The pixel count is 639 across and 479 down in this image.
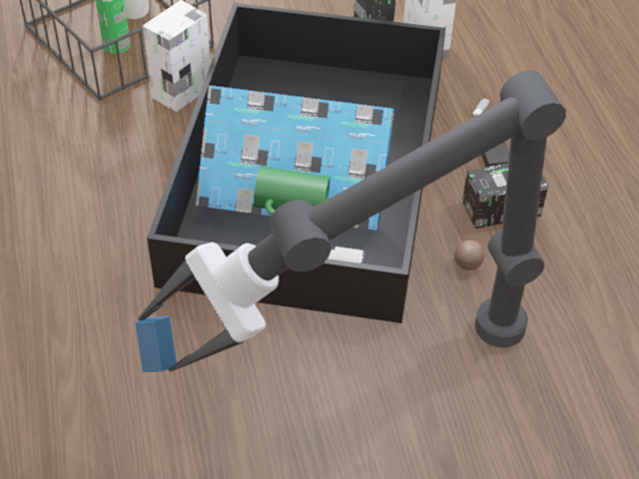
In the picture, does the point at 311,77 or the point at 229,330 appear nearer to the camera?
the point at 229,330

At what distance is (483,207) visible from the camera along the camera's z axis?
1.865 metres

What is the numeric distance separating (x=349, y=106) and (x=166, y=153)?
376mm

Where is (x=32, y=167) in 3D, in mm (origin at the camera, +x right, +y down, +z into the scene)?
(-505, -127, 1985)

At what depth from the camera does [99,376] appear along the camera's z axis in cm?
169.3

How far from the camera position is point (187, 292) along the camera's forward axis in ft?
5.913

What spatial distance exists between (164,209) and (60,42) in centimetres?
62.5

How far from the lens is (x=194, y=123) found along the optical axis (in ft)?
6.202

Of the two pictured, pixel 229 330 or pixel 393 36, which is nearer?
pixel 229 330

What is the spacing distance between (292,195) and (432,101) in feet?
1.072

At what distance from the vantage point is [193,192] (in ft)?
6.386

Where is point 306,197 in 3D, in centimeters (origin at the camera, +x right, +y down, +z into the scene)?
(-2.1, -6.7, 178.5)

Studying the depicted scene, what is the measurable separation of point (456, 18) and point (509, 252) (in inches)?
32.68

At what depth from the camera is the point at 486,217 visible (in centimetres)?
188.6

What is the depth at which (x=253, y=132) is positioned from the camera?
1.854 m

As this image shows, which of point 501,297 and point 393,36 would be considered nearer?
point 501,297

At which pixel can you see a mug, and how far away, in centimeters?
(288, 188), 178.7 centimeters

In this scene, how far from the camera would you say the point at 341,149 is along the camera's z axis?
6.035 feet
